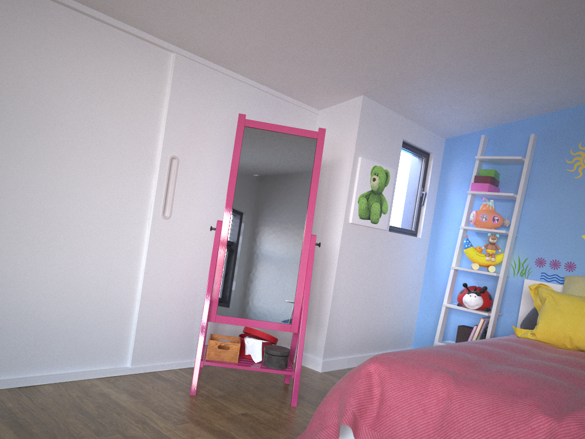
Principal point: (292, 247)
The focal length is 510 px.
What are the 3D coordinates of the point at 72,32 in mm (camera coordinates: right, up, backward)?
(-1001, 977, -2306)

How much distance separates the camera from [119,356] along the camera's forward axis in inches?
106

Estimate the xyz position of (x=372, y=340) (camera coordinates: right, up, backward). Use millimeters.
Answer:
(595, -698, -3775)

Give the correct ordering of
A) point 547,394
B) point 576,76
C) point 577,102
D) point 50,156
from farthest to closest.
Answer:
point 577,102 > point 576,76 > point 50,156 > point 547,394

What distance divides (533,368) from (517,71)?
71.7 inches

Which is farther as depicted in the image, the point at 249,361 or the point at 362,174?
the point at 362,174

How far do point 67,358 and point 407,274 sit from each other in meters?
2.57

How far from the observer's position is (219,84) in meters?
2.91

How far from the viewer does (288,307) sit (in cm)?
275

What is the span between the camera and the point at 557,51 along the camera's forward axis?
9.18 ft

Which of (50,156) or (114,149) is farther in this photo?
(114,149)

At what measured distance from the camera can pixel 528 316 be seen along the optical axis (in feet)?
10.9

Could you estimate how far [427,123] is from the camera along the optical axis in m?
3.84

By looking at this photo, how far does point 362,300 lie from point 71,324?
1.95 m

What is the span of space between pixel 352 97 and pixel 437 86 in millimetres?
545

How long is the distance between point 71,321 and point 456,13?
2.38 meters

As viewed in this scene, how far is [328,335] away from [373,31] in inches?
73.7

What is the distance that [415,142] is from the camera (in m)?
3.86

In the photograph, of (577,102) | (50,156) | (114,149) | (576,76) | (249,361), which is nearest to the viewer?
(50,156)

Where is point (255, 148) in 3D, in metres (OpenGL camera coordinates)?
(-0.21, 0.54, -2.77)

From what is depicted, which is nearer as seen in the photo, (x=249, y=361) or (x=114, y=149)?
(x=114, y=149)

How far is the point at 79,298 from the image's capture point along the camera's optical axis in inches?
98.0

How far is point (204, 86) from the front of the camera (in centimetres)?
284
